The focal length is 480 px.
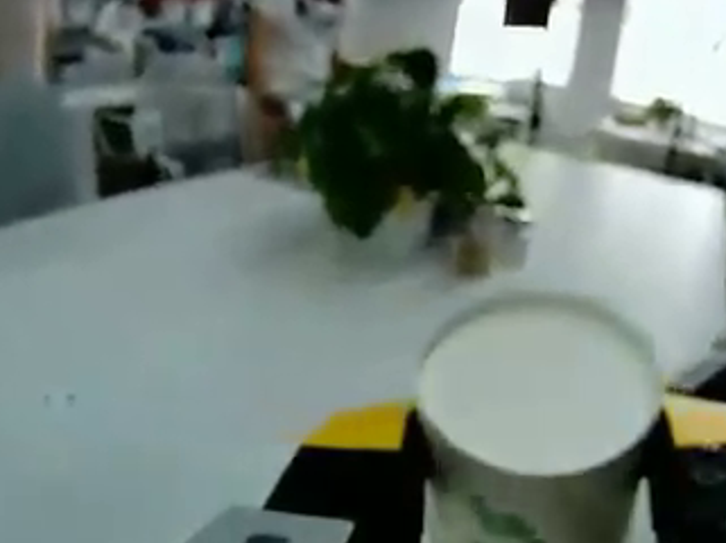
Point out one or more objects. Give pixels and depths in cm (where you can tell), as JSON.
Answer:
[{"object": "white table", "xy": [91, 367]}, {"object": "potted plant", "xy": [396, 152], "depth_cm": 67.1}]

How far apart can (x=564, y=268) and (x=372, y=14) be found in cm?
598.2

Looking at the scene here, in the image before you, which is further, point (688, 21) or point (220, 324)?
point (688, 21)

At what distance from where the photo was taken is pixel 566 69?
4681 mm

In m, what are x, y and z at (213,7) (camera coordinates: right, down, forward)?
(-1.843, -2.679, 4.556)

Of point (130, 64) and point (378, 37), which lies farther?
point (378, 37)

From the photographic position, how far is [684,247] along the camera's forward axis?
0.89 metres

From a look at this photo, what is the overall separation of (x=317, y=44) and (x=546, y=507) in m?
1.46

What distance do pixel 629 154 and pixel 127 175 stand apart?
322.0 cm

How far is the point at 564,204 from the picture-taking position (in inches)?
45.27

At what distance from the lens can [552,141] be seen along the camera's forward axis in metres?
4.95

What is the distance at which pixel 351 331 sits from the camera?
2.021 feet

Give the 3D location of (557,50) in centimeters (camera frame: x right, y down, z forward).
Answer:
(209.5, -248.7, 468.6)

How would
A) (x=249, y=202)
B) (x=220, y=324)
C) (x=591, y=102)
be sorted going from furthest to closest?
(x=591, y=102) > (x=249, y=202) > (x=220, y=324)

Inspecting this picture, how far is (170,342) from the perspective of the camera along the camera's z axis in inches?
22.17

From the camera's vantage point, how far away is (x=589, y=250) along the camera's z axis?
0.88 meters

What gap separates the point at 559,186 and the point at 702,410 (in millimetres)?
1367

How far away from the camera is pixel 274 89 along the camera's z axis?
1.32m
